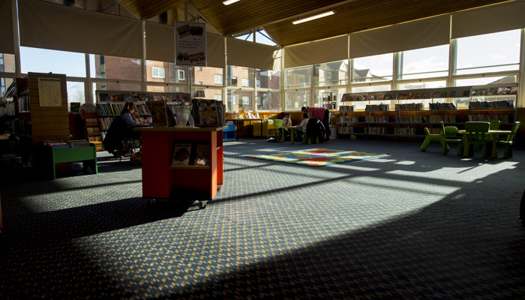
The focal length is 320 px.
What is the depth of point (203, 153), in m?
3.461
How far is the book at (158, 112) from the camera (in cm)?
339.1
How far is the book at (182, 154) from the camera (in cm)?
346.9
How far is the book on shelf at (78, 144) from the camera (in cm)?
531.6
